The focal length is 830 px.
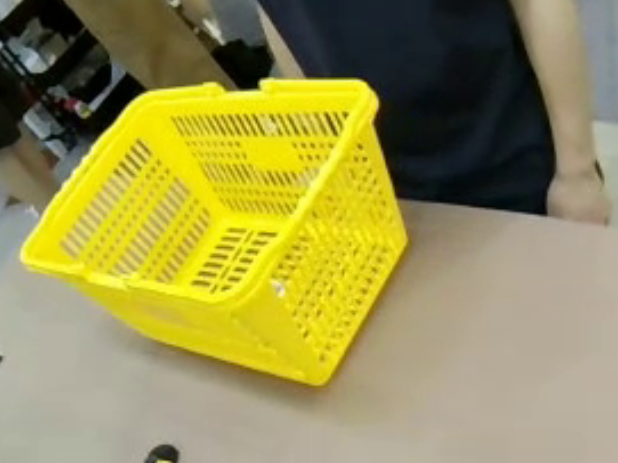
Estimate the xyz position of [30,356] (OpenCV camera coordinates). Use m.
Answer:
(-0.374, 0.166, 1.060)

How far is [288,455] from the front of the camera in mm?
752

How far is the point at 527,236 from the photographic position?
79.8 cm

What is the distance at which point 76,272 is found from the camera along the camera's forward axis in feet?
2.560

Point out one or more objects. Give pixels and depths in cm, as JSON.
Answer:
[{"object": "basket", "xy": [229, 229], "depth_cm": 101.2}]

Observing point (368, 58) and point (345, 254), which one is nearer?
point (345, 254)

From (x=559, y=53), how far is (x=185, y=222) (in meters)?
0.488

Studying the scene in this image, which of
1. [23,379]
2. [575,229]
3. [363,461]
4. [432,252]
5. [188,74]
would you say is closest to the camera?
[363,461]

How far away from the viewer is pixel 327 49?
37.92 inches

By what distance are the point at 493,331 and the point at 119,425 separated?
0.427 metres

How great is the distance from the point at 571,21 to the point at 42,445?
0.792 meters

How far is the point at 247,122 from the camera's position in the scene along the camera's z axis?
2.883ft

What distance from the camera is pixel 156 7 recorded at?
2.307 meters

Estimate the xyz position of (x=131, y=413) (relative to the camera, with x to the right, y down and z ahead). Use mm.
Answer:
(-197, 203, 891)

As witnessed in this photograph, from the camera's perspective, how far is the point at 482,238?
2.705 ft

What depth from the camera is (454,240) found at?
842 mm

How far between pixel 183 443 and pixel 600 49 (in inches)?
80.70

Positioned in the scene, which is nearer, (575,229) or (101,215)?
(575,229)
